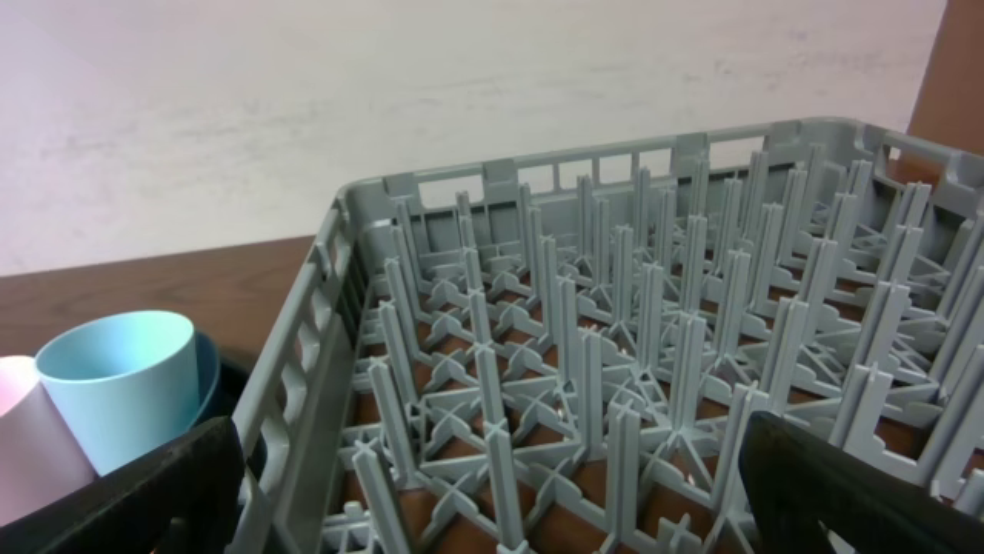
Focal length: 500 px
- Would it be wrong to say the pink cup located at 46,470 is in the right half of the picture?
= yes
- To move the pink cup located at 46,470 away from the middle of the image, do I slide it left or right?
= left
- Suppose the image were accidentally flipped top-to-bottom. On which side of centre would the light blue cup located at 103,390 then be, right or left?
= left
